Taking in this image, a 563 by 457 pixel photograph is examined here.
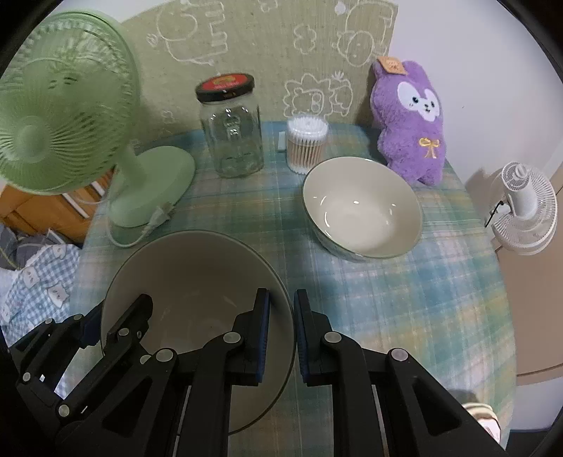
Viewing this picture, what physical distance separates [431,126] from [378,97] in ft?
0.31

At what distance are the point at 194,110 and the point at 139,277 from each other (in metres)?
0.33

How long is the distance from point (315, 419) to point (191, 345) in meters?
0.14

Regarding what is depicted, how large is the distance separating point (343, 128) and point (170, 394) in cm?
43.3

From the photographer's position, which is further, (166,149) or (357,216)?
(166,149)

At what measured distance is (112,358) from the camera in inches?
2.77

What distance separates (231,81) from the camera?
200 mm

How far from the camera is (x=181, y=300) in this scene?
0.15 m

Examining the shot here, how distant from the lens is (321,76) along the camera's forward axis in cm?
28.4

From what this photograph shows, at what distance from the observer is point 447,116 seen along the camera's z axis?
0.32 metres

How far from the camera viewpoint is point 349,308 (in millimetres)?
216

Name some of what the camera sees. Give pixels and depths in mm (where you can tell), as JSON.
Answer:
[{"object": "smaller white bowl", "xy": [362, 207], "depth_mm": 241}, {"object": "cotton-swab tub", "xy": [306, 144], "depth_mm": 261}, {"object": "large cream bowl", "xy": [197, 270], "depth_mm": 148}, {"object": "green desk fan", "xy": [63, 105]}, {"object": "glass jar", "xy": [231, 127]}, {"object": "purple plush", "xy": [411, 119], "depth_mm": 236}]

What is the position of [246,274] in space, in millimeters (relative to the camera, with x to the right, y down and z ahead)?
(-21, 21, 135)

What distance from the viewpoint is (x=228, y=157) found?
26.6 centimetres

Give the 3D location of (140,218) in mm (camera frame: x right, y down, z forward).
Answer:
(-203, -32, 270)

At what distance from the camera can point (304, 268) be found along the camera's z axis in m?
0.24

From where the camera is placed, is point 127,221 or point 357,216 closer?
point 357,216

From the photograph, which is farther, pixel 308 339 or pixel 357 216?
pixel 357 216
